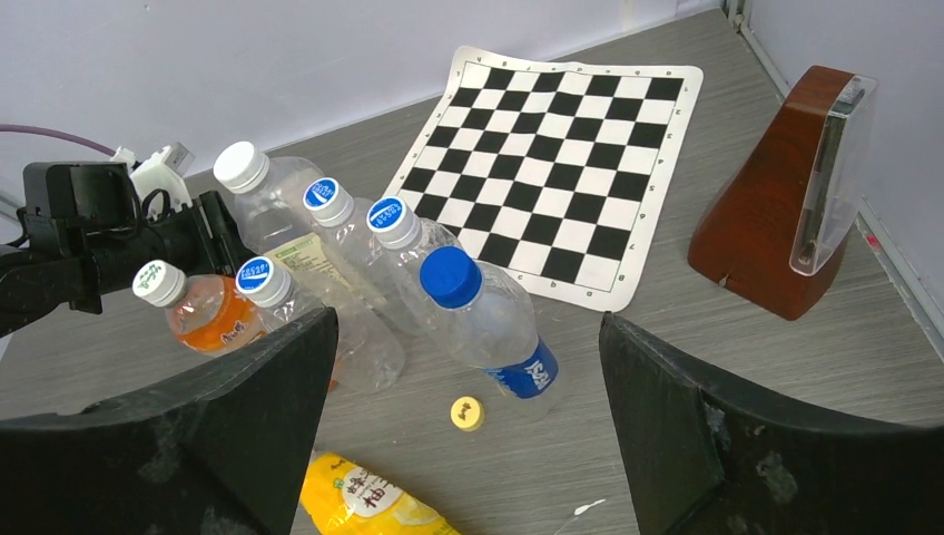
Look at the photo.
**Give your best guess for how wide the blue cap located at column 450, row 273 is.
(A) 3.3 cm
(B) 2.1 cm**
(A) 3.3 cm

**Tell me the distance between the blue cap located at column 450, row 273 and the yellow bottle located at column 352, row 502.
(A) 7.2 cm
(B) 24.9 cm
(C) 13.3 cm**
(B) 24.9 cm

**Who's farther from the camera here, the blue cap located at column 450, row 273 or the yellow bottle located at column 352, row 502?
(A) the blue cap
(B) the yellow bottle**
(B) the yellow bottle

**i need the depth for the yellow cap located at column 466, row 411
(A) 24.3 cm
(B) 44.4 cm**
(B) 44.4 cm

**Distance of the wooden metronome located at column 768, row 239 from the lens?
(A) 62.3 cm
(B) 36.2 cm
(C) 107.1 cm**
(B) 36.2 cm

